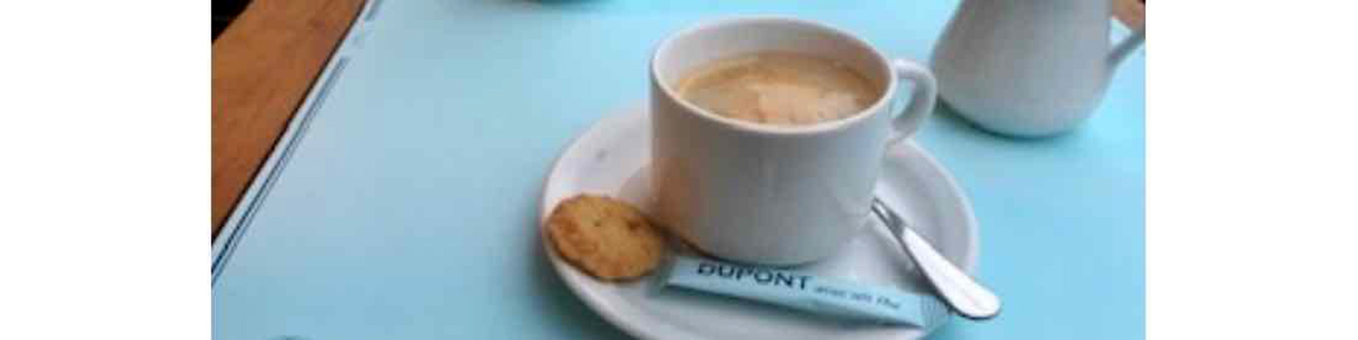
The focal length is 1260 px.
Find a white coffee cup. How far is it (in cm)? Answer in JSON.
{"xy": [773, 160], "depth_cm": 39.4}
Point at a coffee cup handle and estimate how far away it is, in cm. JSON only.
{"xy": [915, 100], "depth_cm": 43.6}
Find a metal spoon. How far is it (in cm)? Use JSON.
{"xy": [940, 270], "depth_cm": 41.9}
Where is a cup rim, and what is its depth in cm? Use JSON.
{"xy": [768, 127], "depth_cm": 38.9}
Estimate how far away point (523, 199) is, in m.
0.49
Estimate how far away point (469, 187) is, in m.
0.50
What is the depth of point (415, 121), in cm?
53.9
